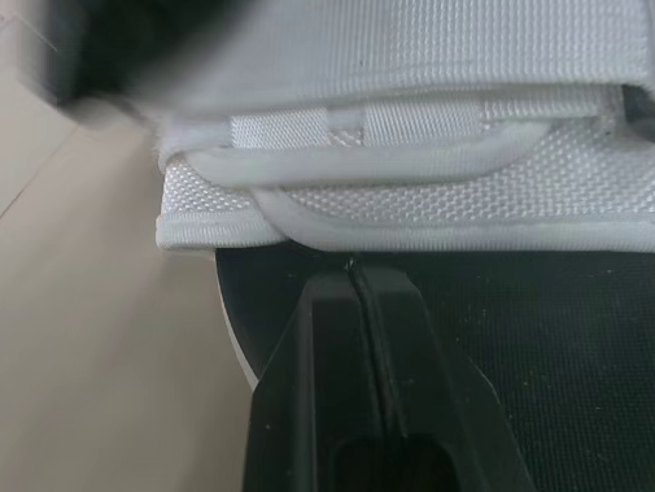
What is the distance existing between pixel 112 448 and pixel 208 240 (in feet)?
0.199

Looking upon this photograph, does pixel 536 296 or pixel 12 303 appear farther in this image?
pixel 12 303

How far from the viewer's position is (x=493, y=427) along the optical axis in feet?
0.189

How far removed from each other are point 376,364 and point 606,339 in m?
0.054

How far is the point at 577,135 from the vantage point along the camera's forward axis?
99 millimetres

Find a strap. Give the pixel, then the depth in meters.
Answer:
(410, 131), 0.099 meters

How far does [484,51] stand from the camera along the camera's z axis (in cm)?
9.3

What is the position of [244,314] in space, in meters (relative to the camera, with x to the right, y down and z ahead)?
(-0.019, 0.016, 0.114)

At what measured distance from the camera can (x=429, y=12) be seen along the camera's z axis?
0.098 metres

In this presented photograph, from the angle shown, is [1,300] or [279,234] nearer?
[279,234]

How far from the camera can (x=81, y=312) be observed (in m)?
0.165

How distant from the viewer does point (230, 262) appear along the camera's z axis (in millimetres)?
121

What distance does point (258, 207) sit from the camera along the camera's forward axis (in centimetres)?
11.0

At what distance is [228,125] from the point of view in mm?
111

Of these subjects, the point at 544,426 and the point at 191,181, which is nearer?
the point at 544,426

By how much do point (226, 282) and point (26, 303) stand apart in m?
0.103

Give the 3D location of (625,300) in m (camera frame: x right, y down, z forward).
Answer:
(0.055, 0.010, 0.096)

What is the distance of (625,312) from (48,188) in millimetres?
230
